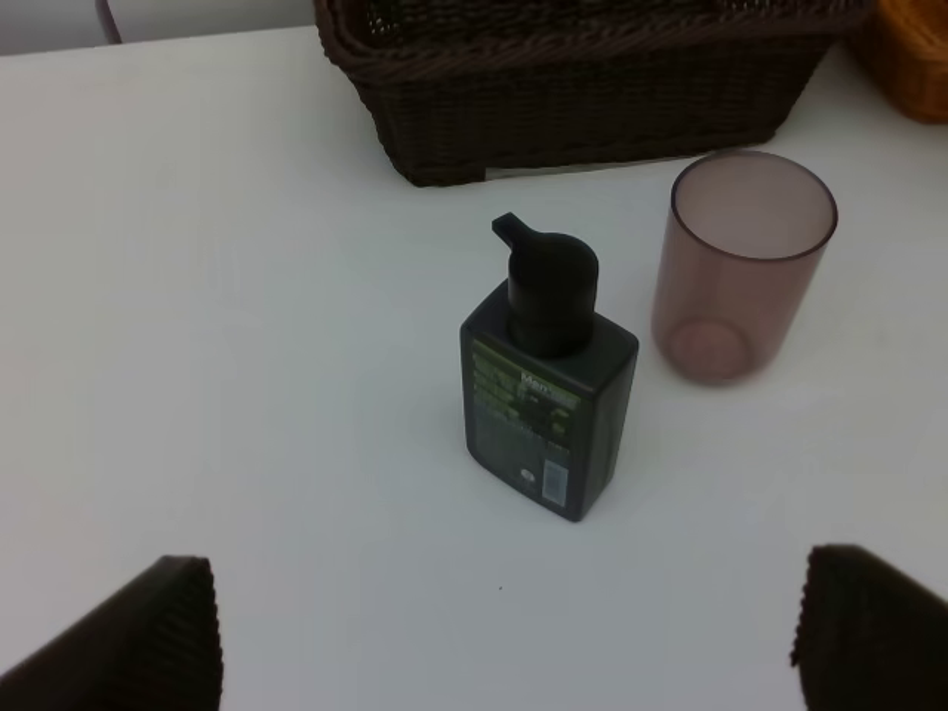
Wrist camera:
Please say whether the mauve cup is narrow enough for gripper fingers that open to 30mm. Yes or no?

No

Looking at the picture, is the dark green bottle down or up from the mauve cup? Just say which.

Down

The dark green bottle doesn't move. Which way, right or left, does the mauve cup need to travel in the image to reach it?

Left

